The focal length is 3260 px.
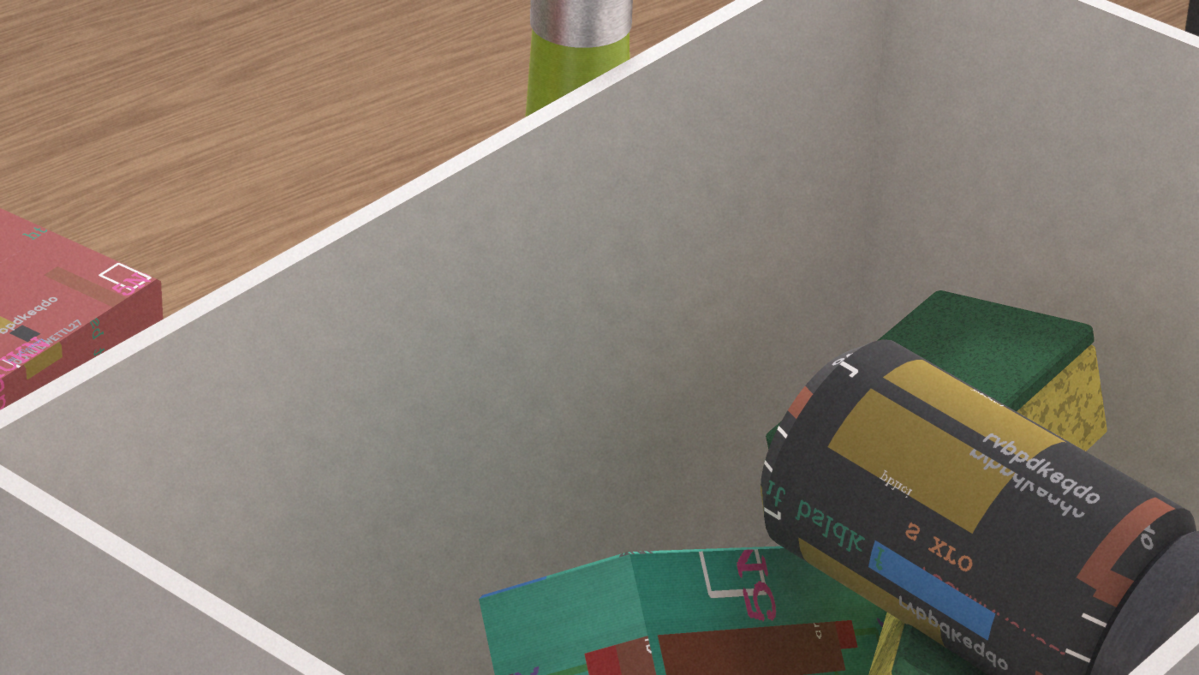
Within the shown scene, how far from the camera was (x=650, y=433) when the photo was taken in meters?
1.01

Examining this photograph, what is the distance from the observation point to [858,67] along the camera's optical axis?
102.2 centimetres

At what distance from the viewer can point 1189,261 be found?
3.224ft

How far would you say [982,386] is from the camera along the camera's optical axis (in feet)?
3.11

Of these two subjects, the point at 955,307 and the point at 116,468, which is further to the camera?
the point at 955,307

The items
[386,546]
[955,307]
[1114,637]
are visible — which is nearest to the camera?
[1114,637]

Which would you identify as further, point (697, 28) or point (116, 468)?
point (697, 28)

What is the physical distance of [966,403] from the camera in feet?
2.70

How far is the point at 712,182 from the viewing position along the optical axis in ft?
3.22

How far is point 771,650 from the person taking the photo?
33.38 inches

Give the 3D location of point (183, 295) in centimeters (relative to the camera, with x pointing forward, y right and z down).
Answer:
(291.2, -37.1, -3.8)

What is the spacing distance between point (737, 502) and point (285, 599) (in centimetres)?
22.3

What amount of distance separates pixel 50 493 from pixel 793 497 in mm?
186

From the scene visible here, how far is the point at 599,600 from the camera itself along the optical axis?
31.86 inches

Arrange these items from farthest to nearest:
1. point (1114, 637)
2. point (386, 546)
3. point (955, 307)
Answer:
1. point (955, 307)
2. point (386, 546)
3. point (1114, 637)

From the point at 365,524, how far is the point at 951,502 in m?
0.18

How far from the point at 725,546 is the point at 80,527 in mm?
371

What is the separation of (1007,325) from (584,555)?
14.9cm

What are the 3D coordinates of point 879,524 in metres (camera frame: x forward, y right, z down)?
(0.813, 0.070, 0.047)

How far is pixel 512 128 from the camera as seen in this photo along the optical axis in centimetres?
89.7

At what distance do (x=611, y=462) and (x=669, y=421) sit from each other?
0.092 feet

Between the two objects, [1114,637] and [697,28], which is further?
[697,28]

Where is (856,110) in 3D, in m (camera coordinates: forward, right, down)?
(1.031, 0.081, -0.072)
